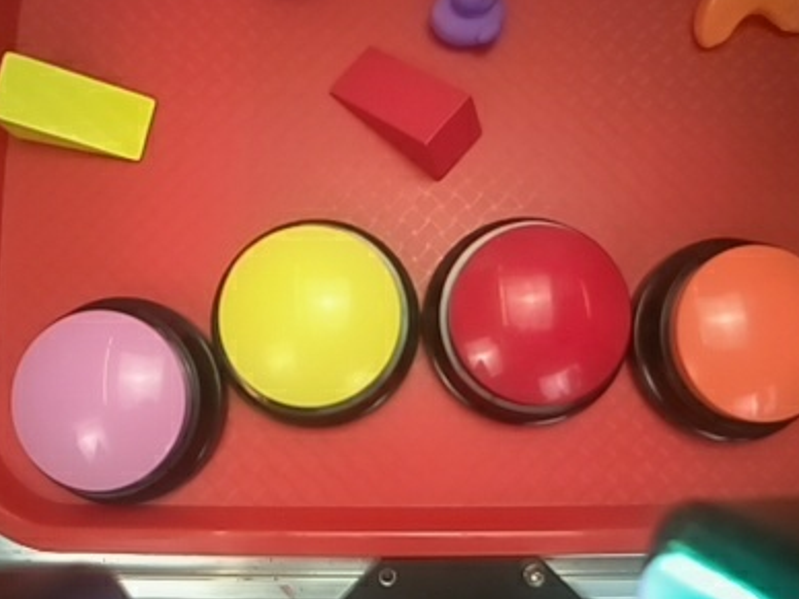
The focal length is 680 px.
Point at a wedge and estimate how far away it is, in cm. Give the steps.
Pixel: (71, 106)
Endpoints: (60, 147), (81, 75)
Size in the image = √((81 − 60)² + (147 − 75)²) = 75 px
Actual size ≈ 3.2 cm
Depth = focal length × actual size / size in the image = 680 × 3.2 / 75 = 29.0 cm
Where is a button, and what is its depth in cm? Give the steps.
Pixel: (314, 318)
Endpoints: (248, 393), (381, 247)
Size in the image = √((381 − 248)² + (393 − 247)²) = 197 px
Actual size ≈ 7.7 cm
Depth = focal length × actual size / size in the image = 680 × 7.7 / 197 = 26.6 cm
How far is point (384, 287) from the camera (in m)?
0.263
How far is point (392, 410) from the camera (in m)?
0.289
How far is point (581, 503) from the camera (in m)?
0.289
